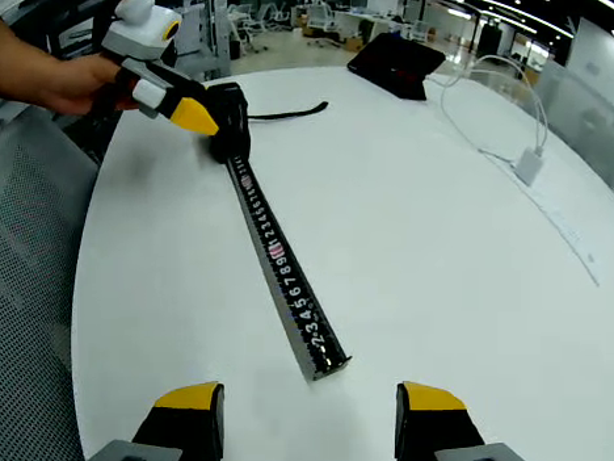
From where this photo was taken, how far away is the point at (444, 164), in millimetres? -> 335
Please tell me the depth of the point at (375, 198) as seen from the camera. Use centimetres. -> 27.7
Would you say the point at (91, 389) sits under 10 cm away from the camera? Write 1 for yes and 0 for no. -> 0
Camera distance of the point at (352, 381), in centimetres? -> 16.0
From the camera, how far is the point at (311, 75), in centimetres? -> 55.3
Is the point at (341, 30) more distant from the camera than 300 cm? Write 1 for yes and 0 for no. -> 1
